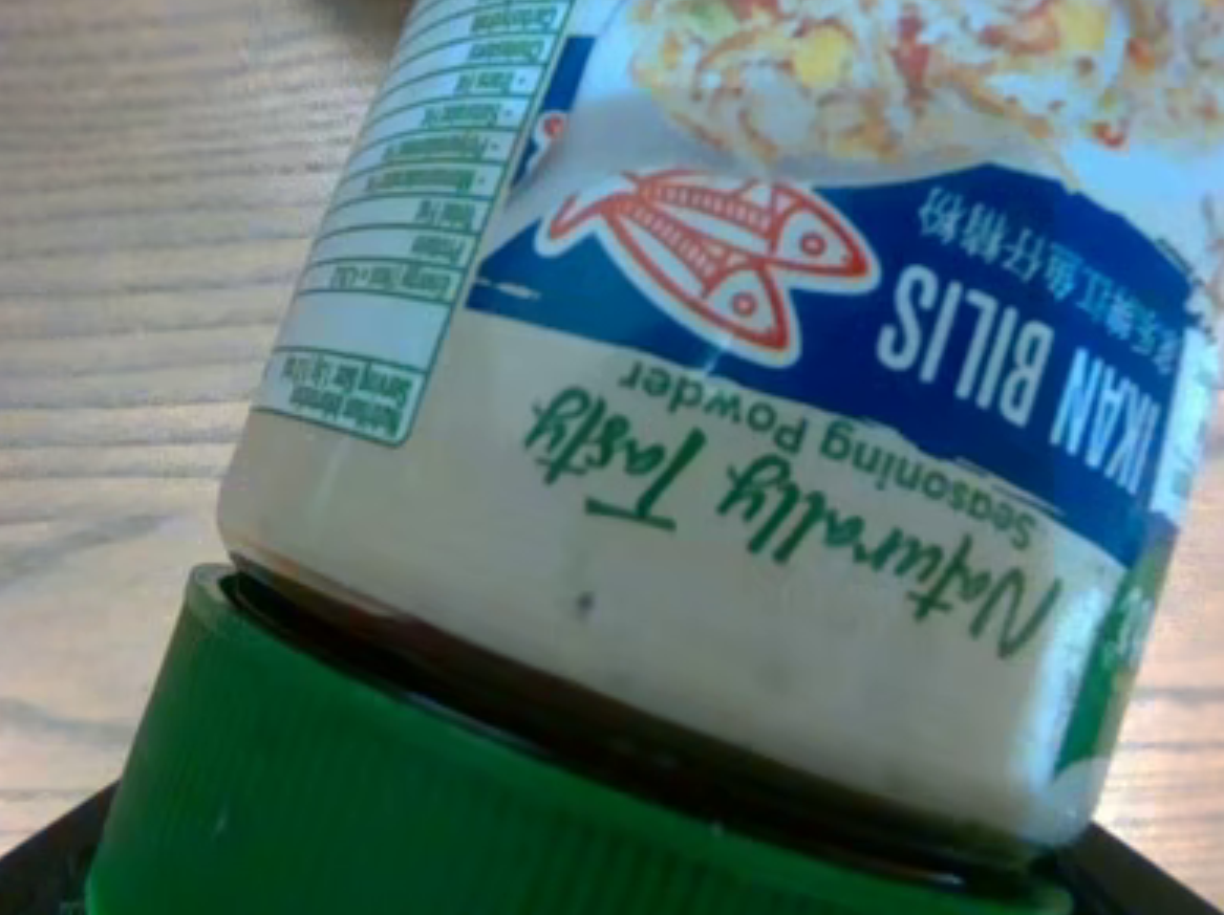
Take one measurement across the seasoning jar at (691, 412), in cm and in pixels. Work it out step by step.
Actual size ~ 6.4 cm
Edges: (298, 295), (1166, 554)
Size in the image = sqrt((1166 - 298)**2 + (554 - 295)**2) = 906 px
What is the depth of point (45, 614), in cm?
20.9
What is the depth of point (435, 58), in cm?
7.4
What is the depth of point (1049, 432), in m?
0.062
